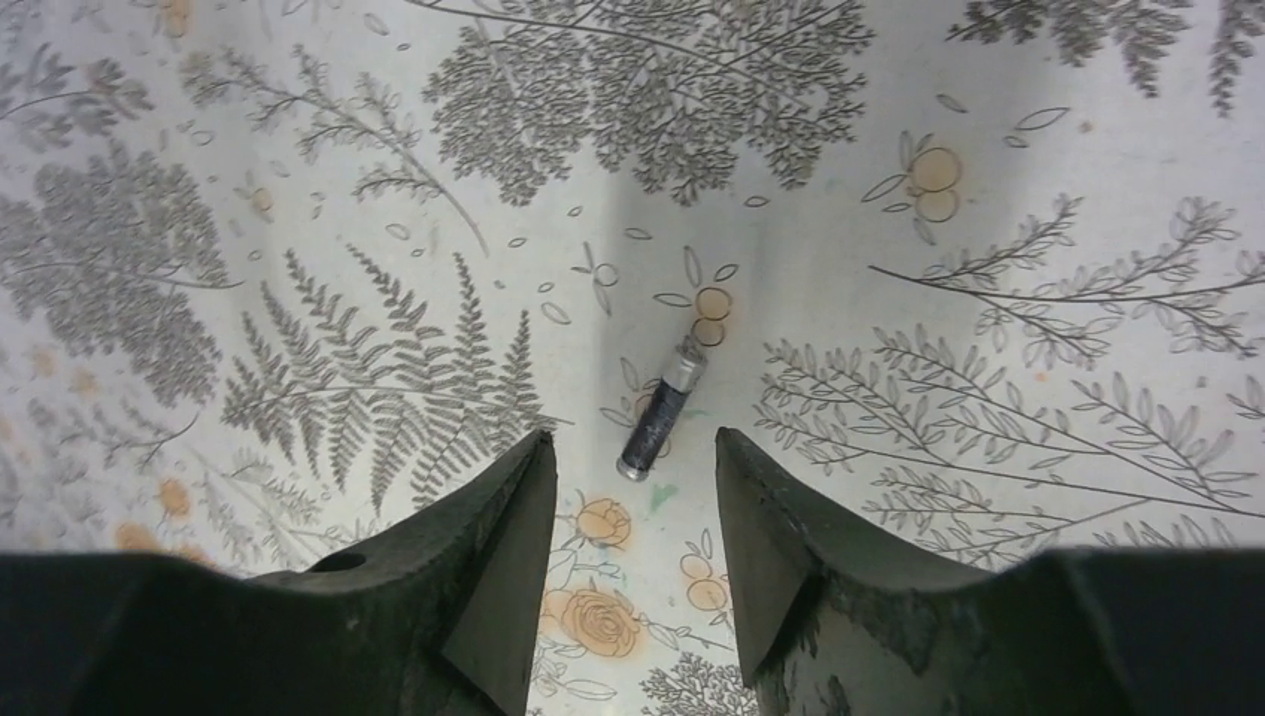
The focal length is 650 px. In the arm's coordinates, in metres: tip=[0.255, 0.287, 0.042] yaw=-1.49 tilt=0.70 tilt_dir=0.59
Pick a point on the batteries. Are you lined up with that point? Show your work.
Batteries: at (661, 418)
Spot straight below the gripper: (685, 397)
Gap right in the picture ≈ -0.005 m
Gap up in the picture ≈ -0.006 m
Picture right, in the arm's axes = (cos(yaw), sin(yaw)) = (cos(-1.49), sin(-1.49)) = (0.081, -0.997)
Picture up, in the arm's axes = (-sin(yaw), cos(yaw)) = (0.997, 0.081)
Move = gap right * picture right + gap up * picture up = -0.005 * (0.081, -0.997) + (-0.006) * (0.997, 0.081) = (-0.006, 0.004) m
Target = tip + move = (0.255, 0.287) + (-0.006, 0.004) = (0.249, 0.291) m
Length of the move = sqrt((-0.006)^2 + 0.004^2) = 0.007 m
Lined up (within 0.02 m)? 0.007 < 0.02, so yes
